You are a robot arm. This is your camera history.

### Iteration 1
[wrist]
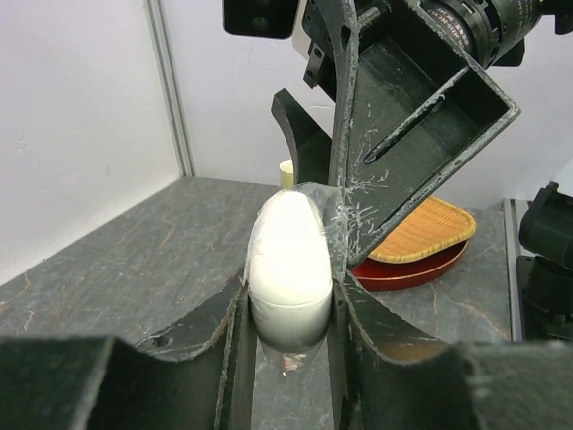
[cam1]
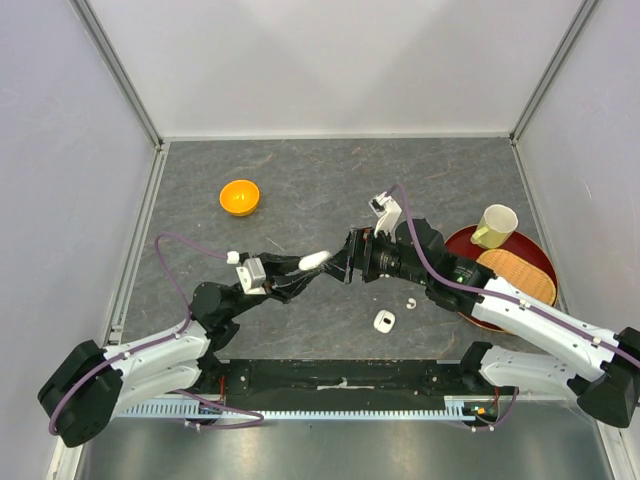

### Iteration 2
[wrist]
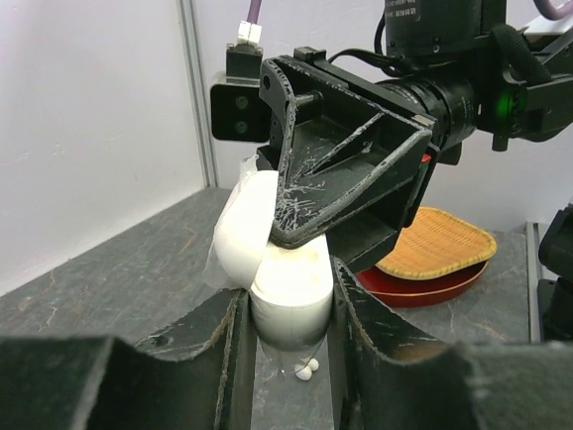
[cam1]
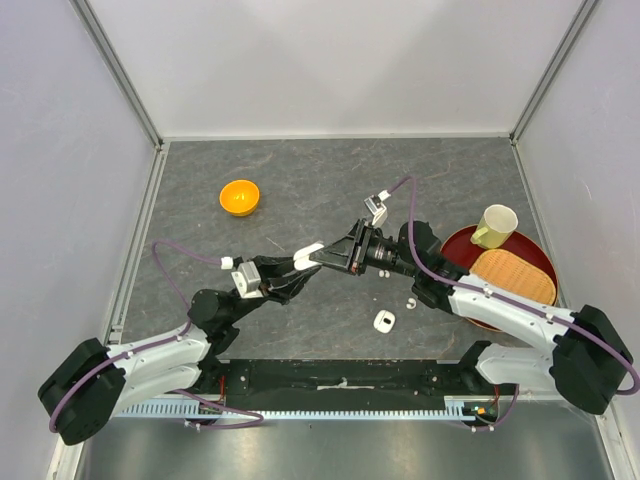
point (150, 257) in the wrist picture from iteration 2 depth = 27 inches
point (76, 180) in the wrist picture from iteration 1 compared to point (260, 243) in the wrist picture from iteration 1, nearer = Point (260, 243) in the wrist picture from iteration 1
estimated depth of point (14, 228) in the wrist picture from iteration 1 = 25 inches
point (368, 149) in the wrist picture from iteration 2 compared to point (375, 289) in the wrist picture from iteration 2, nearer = Point (368, 149) in the wrist picture from iteration 2
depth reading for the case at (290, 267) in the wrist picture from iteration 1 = 4 inches
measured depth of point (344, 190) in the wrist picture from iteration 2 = 6 inches
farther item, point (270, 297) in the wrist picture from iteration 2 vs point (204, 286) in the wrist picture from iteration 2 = Point (204, 286) in the wrist picture from iteration 2
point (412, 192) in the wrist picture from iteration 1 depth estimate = 5 inches
